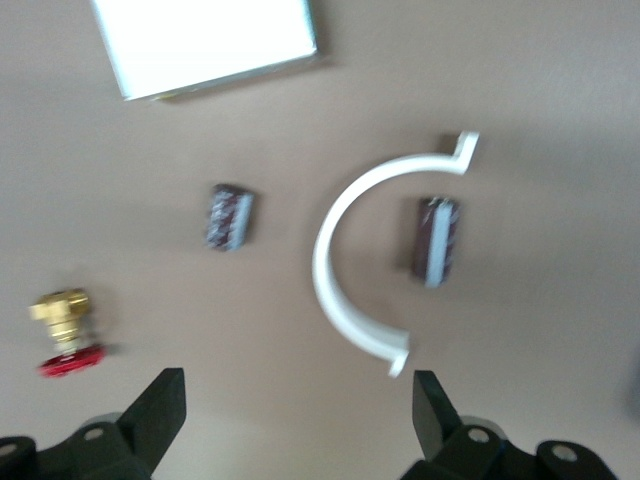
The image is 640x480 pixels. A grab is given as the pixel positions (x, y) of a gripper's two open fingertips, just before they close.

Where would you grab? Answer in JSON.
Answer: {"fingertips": [[205, 207], [264, 221]]}

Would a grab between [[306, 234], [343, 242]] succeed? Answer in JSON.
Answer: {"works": true}

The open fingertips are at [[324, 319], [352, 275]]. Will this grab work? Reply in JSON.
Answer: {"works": true}

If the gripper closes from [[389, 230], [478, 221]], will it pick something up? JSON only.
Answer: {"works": true}

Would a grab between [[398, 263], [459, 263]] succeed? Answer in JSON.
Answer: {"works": true}

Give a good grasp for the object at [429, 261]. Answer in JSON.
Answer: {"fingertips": [[401, 234], [463, 237]]}

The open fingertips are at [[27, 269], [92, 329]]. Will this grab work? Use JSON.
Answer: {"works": false, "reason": "slips"}

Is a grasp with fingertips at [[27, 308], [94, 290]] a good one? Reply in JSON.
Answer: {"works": true}

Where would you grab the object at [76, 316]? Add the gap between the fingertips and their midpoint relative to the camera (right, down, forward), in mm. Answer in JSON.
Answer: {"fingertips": [[48, 337], [93, 336]], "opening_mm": 48, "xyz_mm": [-242, 89, 369]}

